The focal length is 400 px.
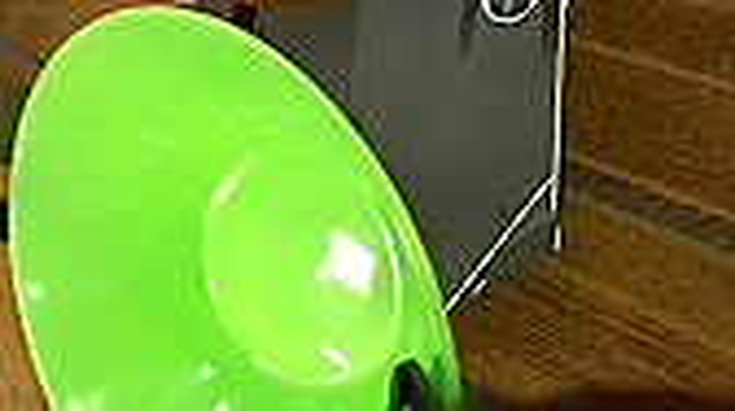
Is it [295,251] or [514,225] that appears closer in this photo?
[295,251]

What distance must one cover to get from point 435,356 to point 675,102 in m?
0.703

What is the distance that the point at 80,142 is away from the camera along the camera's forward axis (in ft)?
0.532

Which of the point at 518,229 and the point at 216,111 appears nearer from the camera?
the point at 216,111

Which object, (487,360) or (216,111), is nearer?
(216,111)

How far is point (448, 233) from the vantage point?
1.333 ft

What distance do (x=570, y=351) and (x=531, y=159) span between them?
1.332 feet

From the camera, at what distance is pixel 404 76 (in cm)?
42.1

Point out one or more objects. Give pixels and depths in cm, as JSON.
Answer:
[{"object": "large green bowl", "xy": [220, 242], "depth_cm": 18.4}]

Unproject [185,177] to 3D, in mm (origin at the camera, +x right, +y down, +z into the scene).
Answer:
(-82, -13, 179)

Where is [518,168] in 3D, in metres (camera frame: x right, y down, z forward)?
(0.153, -0.037, 0.398)

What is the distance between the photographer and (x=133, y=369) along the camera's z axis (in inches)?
6.86

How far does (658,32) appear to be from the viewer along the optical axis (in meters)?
0.621

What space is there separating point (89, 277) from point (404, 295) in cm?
13.9

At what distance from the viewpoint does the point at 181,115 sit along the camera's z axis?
0.163 meters

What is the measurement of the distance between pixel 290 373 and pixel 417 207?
0.851 feet

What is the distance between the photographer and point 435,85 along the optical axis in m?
0.414

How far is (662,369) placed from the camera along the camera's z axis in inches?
23.53
